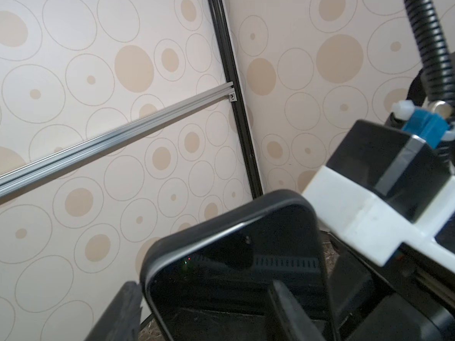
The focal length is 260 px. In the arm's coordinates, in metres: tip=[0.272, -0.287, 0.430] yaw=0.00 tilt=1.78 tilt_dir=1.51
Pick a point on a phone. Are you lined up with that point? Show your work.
Phone: pixel (235, 276)
Spot straight below the gripper: (200, 296)
Gap right in the image ~ 0.014 m
Gap up in the image ~ 0.008 m
Image right, in the arm's axes = (cos(yaw), sin(yaw)) = (cos(0.00), sin(0.00)) = (1.000, 0.000)
Image up, in the arm's axes = (-sin(yaw), cos(yaw)) = (0.000, 1.000)
Move = gap right * image right + gap up * image up = 0.014 * (1.000, 0.000) + 0.008 * (0.000, 1.000) = (0.014, 0.008) m
New position = tip + move = (0.272, -0.287) + (0.014, 0.008) = (0.286, -0.279) m
Distance to move = sqrt(0.014**2 + 0.008**2) = 0.016 m
Lined up (within 0.02 m)? 0.016 < 0.02, so yes
